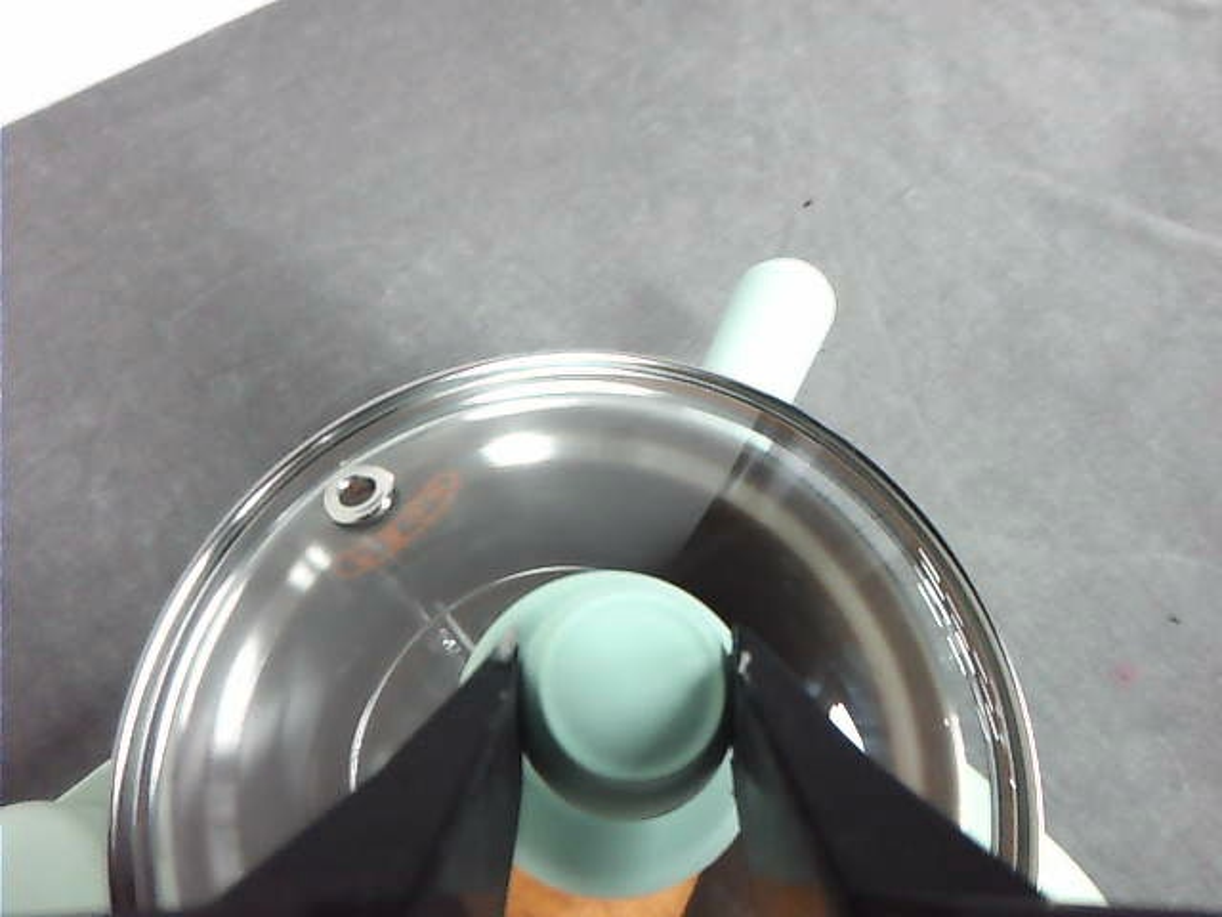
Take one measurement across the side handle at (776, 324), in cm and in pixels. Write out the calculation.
Real span ≈ 3.2 cm
Opposite edges: (728, 303), (822, 344)
Span in the image = sqrt((822 - 728)^2 + (344 - 303)^2) = 103 px
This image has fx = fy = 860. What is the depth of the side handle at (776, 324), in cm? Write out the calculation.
Distance from the camera = focal length * real span / span in the image = 860 * 3.2 / 103 = 26.7 cm
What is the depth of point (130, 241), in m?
0.388
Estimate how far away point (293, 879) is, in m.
0.071
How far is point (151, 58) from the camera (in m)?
0.440
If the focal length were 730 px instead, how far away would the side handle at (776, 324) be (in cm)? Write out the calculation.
Distance from the camera = focal length * real span / span in the image = 730 * 3.2 / 103 = 22.7 cm
